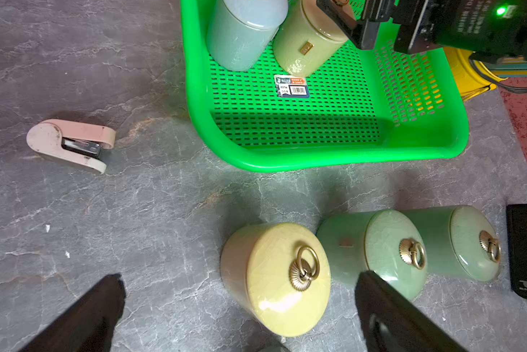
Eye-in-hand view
Query: Quick check: width of the stapler at (x=65, y=141)? Answer in m.
Result: That'd be about 0.037 m.
Query: Tell me the distance between the camera and the stapler at (x=65, y=141). Answer in m.
Result: I'd say 0.228 m.
